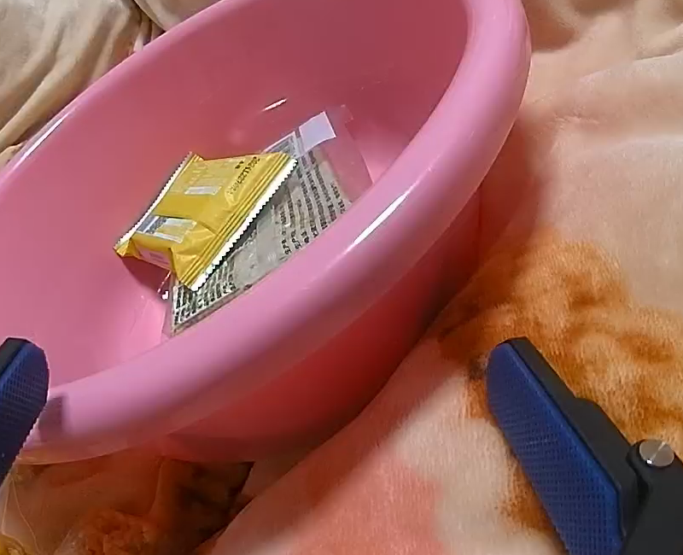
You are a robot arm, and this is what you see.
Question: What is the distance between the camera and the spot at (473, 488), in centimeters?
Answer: The depth is 9.9 centimeters.

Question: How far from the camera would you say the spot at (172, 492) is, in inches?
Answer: 8.6 inches from the camera.

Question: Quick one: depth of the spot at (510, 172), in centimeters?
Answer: Roughly 18.8 centimeters from the viewpoint.

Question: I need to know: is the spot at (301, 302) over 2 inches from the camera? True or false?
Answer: true

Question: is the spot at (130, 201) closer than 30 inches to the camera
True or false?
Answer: true

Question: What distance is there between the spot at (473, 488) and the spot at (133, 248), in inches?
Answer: Close to 10.4 inches.

